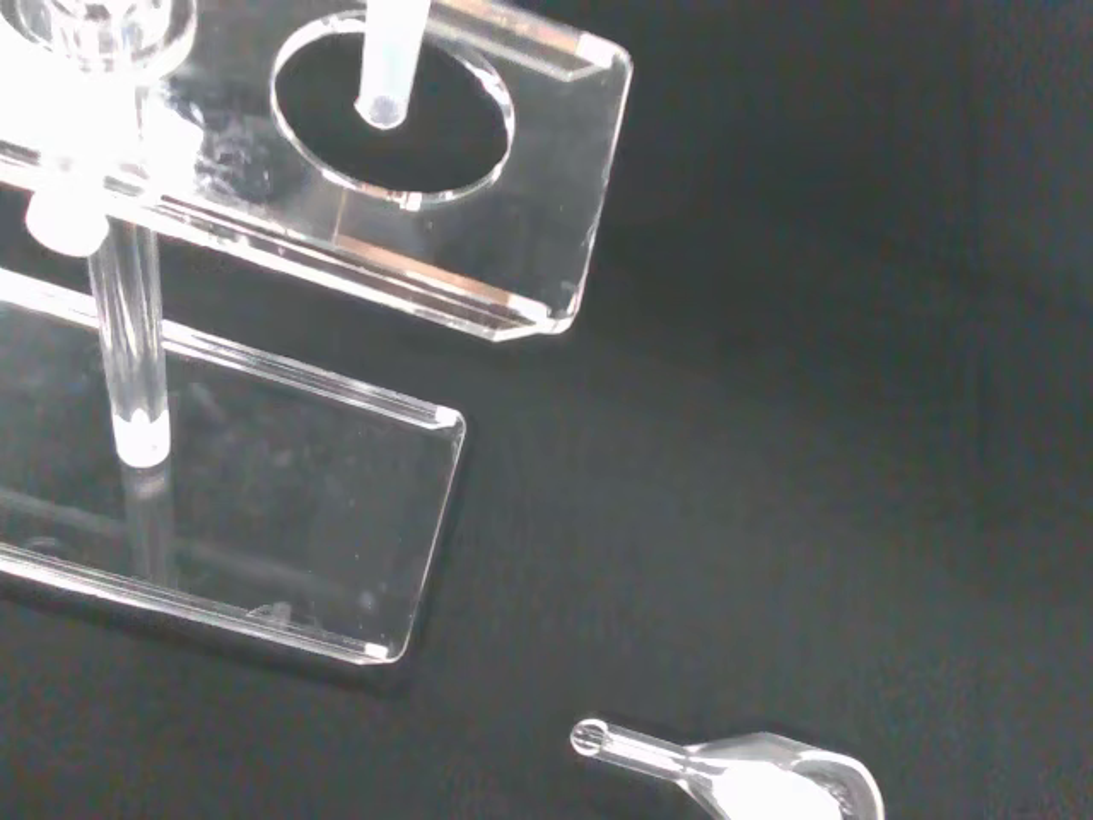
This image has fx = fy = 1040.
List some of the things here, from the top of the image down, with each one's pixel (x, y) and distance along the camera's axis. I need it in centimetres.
1. translucent plastic tube: [125, 277]; 25.1 cm
2. clear acrylic stand: [147, 462]; 33.9 cm
3. clear acrylic stand: [759, 776]; 34.4 cm

